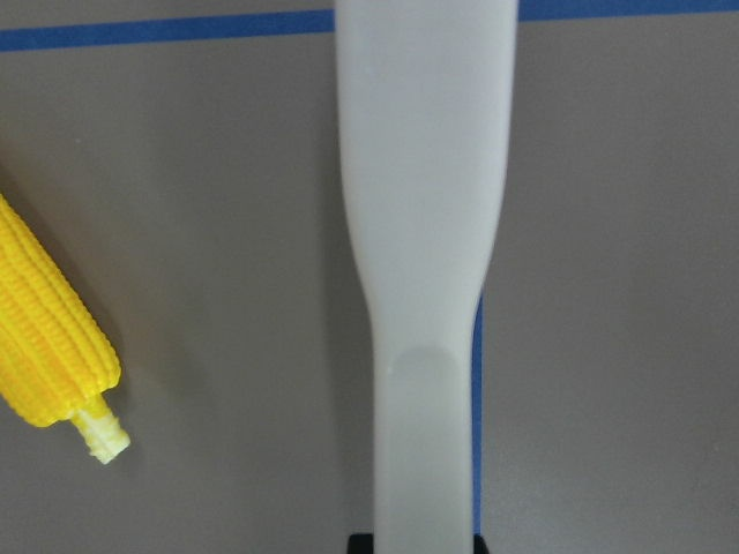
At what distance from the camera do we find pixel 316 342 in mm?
280

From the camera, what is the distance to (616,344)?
0.272 meters

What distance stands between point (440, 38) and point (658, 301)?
19.8cm

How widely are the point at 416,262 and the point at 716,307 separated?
20.0 centimetres

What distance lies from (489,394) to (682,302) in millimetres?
106

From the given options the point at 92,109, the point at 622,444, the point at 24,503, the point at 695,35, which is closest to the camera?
the point at 695,35

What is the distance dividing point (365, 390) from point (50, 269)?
17.1 cm

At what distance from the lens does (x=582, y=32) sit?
0.241 metres

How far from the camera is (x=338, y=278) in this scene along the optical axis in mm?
272

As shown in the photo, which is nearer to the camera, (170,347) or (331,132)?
(331,132)

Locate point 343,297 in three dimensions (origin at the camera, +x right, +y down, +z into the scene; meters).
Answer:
(-0.014, 0.011, 0.274)

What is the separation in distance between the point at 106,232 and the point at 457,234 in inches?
8.01

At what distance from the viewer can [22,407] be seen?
0.834 ft

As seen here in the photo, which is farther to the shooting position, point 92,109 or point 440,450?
point 92,109

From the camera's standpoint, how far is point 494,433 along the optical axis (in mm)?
285

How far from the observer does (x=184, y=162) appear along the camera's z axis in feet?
0.864

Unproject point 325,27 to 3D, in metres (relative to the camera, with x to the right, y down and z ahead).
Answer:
(-0.021, -0.115, 0.247)

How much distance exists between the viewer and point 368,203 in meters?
0.145

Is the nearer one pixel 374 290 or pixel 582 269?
pixel 374 290

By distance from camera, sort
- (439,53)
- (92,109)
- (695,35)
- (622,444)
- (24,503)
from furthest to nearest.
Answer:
(24,503) > (622,444) > (92,109) > (695,35) > (439,53)

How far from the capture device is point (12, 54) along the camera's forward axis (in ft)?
0.842

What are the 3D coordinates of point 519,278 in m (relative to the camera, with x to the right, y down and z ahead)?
(0.074, 0.002, 0.267)
